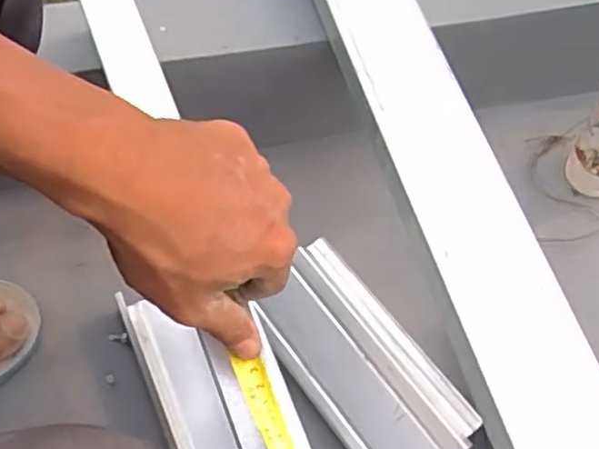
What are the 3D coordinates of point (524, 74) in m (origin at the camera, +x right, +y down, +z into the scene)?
(0.239, -0.158, 0.706)

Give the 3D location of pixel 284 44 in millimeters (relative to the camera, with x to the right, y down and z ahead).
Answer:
(-12, -159, 607)

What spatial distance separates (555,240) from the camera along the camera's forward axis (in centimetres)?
65.2

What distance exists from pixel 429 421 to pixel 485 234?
15.9 centimetres

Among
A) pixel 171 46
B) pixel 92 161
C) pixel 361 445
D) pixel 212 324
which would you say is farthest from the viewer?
pixel 171 46

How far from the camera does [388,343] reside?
0.559 metres

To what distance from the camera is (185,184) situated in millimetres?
302

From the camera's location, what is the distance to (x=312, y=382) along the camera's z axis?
55.6 cm

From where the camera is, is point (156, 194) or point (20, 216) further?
point (20, 216)

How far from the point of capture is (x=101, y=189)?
0.282 m

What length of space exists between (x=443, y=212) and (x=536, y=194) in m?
0.266

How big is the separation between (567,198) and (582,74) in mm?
140

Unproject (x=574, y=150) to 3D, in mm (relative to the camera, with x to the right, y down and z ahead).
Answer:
(283, -76, 675)

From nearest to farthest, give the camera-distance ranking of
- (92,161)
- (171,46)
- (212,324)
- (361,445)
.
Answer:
(92,161), (212,324), (361,445), (171,46)

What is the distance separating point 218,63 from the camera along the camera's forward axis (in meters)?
0.618

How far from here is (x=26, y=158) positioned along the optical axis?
0.276 m

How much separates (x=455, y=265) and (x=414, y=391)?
13.0cm

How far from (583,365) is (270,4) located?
41.1 cm

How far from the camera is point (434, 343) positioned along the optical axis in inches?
24.73

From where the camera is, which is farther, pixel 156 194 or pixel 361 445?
pixel 361 445

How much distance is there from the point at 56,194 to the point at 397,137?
11.32 inches

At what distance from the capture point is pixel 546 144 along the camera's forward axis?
720mm
